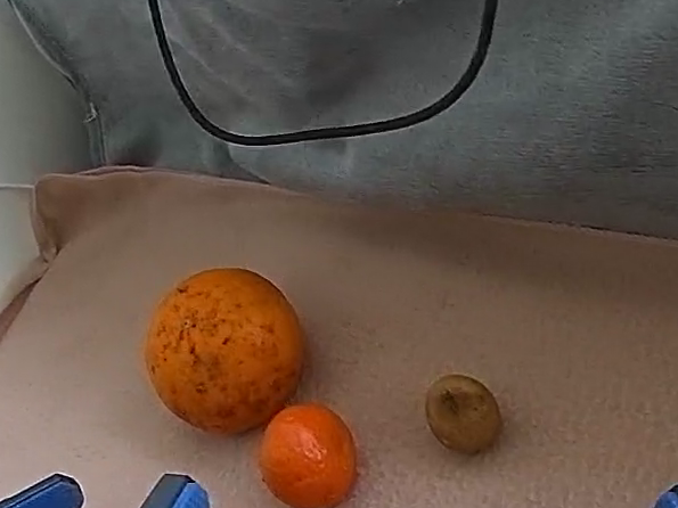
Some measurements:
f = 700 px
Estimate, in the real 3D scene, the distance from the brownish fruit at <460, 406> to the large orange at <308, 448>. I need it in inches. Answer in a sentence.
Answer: A straight line from the brownish fruit at <460, 406> to the large orange at <308, 448> would be 2 inches long.
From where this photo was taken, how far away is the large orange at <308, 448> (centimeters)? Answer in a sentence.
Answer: The large orange at <308, 448> has a depth from the camera of 25 centimeters.
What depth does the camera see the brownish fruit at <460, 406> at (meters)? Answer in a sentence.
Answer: The brownish fruit at <460, 406> is at a depth of 0.25 meters.
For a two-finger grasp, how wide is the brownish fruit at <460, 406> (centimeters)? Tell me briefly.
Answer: The width of the brownish fruit at <460, 406> is 3 centimeters.
